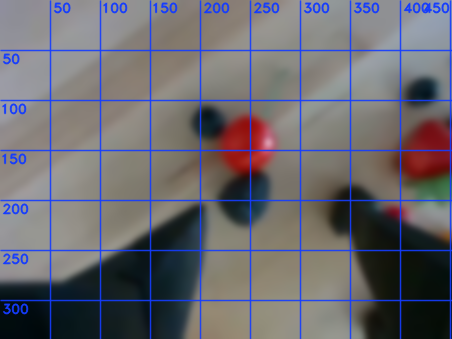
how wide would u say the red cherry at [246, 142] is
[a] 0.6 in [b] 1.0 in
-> b
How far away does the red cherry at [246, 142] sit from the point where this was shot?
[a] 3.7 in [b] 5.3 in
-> b
